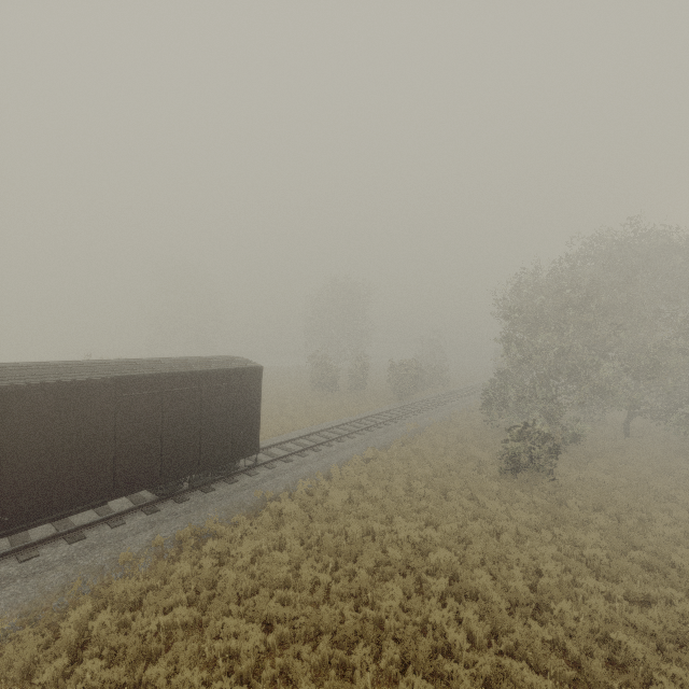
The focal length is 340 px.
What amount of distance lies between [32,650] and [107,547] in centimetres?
316

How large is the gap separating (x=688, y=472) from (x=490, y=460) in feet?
34.2

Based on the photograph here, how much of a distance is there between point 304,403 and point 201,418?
749 inches

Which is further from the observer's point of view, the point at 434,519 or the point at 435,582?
the point at 434,519

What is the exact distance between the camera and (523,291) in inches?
865

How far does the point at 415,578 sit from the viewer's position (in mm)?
9562

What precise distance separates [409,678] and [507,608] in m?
3.81

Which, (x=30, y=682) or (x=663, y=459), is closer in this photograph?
(x=30, y=682)

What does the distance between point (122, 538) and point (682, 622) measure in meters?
14.9

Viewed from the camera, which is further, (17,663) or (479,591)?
(479,591)

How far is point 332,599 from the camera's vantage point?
8.89 m

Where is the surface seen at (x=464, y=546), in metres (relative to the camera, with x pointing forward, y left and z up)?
(11.64, -4.06, -6.82)

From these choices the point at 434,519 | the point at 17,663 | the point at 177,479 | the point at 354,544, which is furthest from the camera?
the point at 434,519

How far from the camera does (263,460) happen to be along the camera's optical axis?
16391mm

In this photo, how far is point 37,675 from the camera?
21.5 ft

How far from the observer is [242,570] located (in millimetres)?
9859

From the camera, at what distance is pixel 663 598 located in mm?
9430

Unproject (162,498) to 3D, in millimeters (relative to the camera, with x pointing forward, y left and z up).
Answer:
(12180, 6451, -5462)

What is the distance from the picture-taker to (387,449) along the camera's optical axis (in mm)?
20234

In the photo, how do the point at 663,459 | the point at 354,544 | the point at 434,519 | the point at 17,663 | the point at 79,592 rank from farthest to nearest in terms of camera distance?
the point at 663,459 → the point at 434,519 → the point at 354,544 → the point at 79,592 → the point at 17,663

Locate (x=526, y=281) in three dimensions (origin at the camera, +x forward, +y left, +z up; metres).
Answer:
(23.06, -12.22, 4.22)

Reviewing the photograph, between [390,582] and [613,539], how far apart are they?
27.5 ft

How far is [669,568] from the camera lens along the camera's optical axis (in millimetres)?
10273
